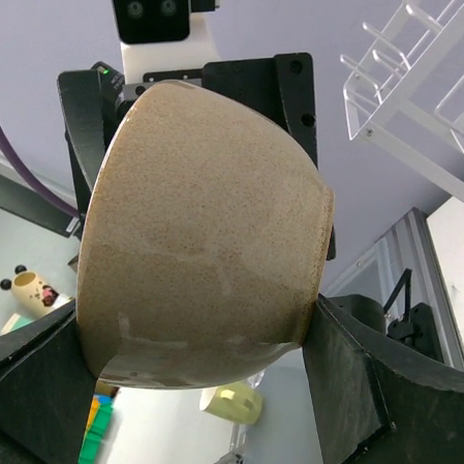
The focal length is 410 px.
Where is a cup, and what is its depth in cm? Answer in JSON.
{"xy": [234, 402], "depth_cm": 78.5}
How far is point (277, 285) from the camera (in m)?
0.11
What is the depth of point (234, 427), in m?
0.92
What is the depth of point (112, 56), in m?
0.59
